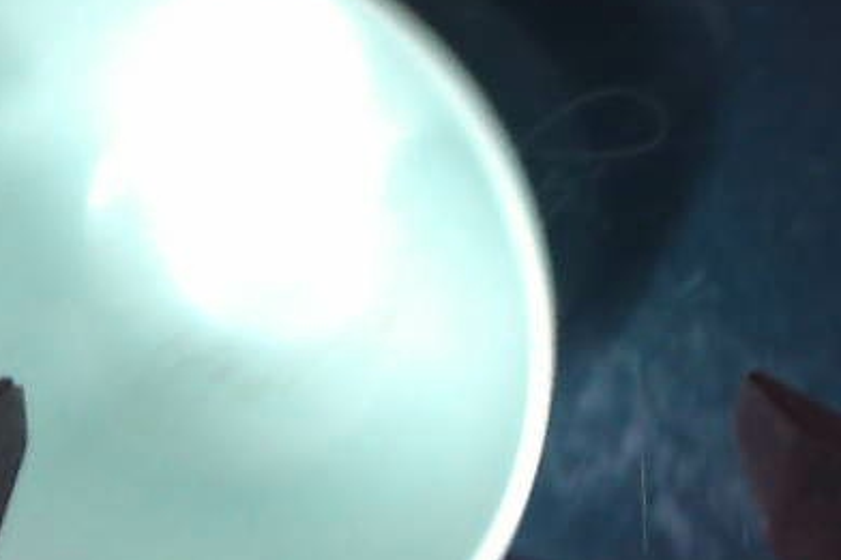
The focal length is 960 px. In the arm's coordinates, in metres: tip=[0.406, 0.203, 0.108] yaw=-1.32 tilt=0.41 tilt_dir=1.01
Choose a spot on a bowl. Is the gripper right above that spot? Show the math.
Bowl: pixel (108, 310)
Where the gripper would land: (473, 311)
Offset right in the image ≈ -0.078 m
Offset up in the image ≈ -0.006 m
Image right, in the arm's axes = (cos(yaw), sin(yaw)) = (cos(-1.32), sin(-1.32)) = (0.248, -0.969)
Image up, in the arm's axes = (-sin(yaw), cos(yaw)) = (0.969, 0.248)
Move = offset right · image right + offset up · image up = -0.078 · (0.248, -0.969) + (-0.006) · (0.969, 0.248) = (-0.025, 0.074) m
Target = tip + move = (0.406, 0.203) + (-0.025, 0.074) = (0.381, 0.277) m
Distance to move = √((-0.025)² + 0.074²) = 0.078 m
Lined up (within 0.02 m)? 0.078 ≥ 0.02, so no
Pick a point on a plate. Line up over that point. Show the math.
Plate: pixel (192, 350)
Where the gripper would land: (473, 311)
Offset right in the image ≈ -0.061 m
Offset up in the image ≈ -0.014 m
Image right, in the arm's axes = (cos(yaw), sin(yaw)) = (cos(-1.32), sin(-1.32)) = (0.248, -0.969)
Image up, in the arm's axes = (-sin(yaw), cos(yaw)) = (0.969, 0.248)
Move = offset right · image right + offset up · image up = -0.061 · (0.248, -0.969) + (-0.014) · (0.969, 0.248) = (-0.029, 0.056) m
Target = tip + move = (0.406, 0.203) + (-0.029, 0.056) = (0.377, 0.259) m
Distance to move = √((-0.029)² + 0.056²) = 0.063 m
Lined up already (within 0.02 m)? 0.063 ≥ 0.02, so no
